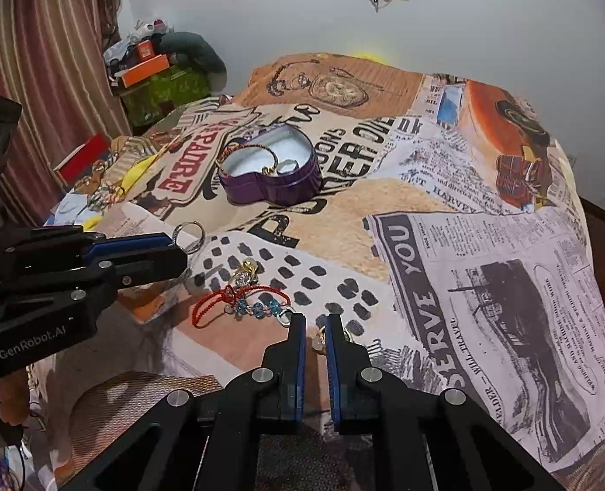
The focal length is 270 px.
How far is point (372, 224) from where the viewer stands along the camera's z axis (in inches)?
7.64

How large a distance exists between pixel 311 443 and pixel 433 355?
0.267ft

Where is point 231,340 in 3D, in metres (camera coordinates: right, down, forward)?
(-0.038, 0.051, 0.135)

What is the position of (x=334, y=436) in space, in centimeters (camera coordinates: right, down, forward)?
(1.3, 8.0, 9.2)

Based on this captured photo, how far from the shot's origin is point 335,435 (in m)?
0.09

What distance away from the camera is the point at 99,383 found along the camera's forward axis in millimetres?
101

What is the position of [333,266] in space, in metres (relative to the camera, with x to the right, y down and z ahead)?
(0.020, 0.013, 0.169)

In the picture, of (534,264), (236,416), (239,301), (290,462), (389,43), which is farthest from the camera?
(389,43)

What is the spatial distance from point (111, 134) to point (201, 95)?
0.67 meters

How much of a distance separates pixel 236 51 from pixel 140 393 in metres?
1.76

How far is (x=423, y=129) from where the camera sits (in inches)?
13.63

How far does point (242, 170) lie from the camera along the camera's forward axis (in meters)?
0.26

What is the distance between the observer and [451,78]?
0.55 meters

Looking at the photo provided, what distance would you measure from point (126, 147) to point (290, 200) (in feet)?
3.08

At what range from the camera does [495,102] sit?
1.479ft

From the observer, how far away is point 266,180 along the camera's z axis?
9.41 inches

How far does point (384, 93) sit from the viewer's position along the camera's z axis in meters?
0.55

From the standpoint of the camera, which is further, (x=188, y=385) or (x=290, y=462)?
(x=188, y=385)

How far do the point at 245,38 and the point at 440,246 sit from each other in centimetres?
165.3

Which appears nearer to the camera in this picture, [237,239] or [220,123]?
[237,239]

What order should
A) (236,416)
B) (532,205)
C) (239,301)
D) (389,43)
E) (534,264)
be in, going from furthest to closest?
1. (389,43)
2. (532,205)
3. (534,264)
4. (239,301)
5. (236,416)

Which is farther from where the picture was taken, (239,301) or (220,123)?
(220,123)
